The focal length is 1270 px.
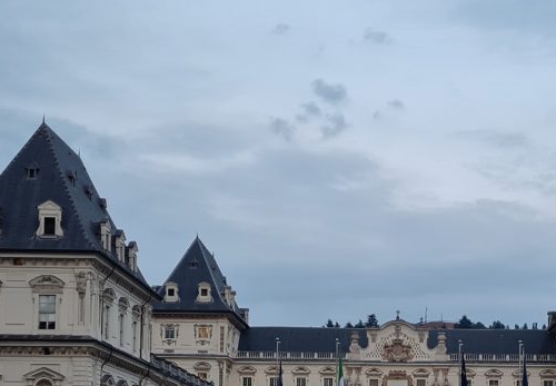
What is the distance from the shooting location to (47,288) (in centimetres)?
6478

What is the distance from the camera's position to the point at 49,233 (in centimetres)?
6553

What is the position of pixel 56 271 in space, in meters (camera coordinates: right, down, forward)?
(-11.08, 3.98, 64.93)

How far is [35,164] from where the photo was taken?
68145mm

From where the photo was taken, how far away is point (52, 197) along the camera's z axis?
66.6 m

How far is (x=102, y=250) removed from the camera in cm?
6666

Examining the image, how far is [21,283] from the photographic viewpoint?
64.9 m

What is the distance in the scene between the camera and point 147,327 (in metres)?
80.7

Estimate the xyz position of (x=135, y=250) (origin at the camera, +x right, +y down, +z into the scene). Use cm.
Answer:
(-854, 349, 7734)

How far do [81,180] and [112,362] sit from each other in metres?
10.5

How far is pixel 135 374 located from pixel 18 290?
12.0m

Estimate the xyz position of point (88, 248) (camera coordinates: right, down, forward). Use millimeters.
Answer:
(-9432, 2796, 64573)

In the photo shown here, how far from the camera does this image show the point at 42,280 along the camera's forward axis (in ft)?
212

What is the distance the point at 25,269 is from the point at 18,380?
556 centimetres

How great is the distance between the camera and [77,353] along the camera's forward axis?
209 feet
